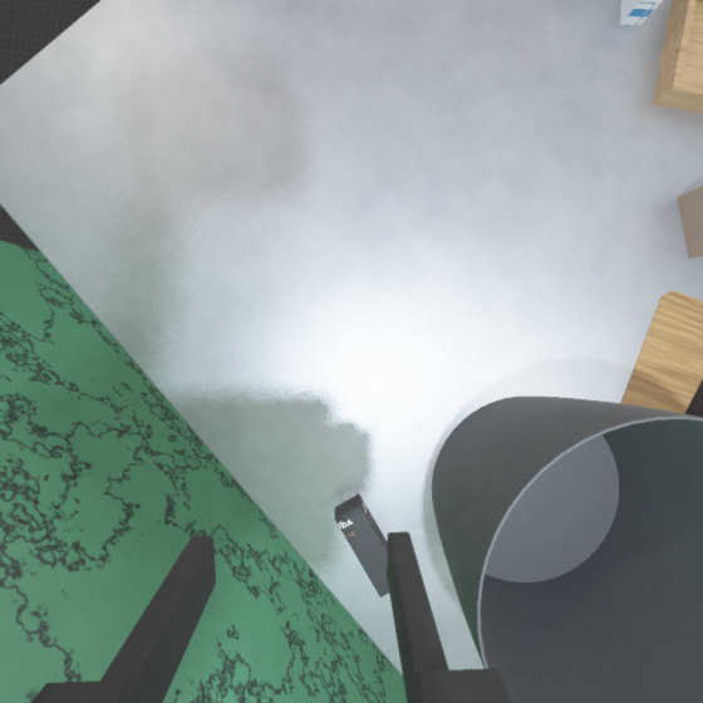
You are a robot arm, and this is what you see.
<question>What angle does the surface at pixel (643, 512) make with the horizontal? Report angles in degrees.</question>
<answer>83</answer>
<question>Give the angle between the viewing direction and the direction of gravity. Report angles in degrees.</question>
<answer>2</answer>
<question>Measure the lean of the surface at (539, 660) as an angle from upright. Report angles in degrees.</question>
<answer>5</answer>
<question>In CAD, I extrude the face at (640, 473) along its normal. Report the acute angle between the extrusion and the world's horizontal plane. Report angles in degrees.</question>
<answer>7</answer>
